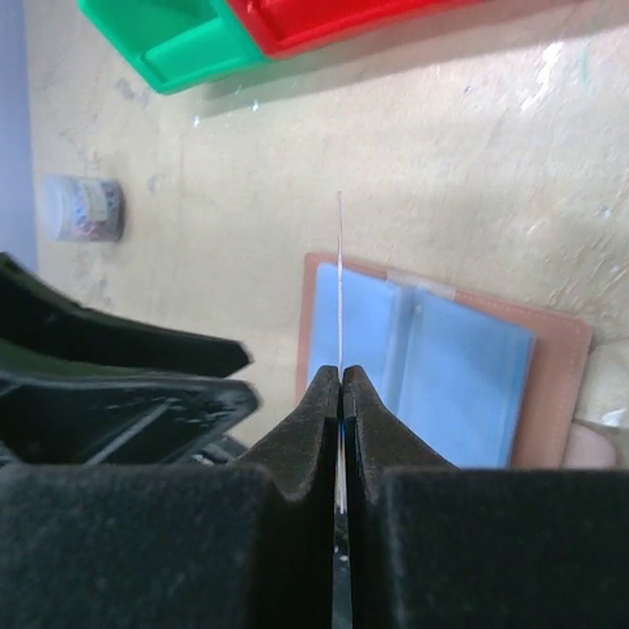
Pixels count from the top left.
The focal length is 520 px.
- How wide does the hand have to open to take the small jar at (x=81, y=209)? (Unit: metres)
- 0.070 m, roughly.
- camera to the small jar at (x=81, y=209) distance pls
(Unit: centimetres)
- I'd estimate 43.8 cm.
